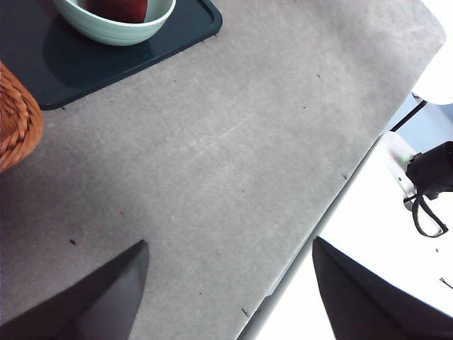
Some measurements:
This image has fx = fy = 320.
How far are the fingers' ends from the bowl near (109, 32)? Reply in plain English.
roughly 25.4 centimeters
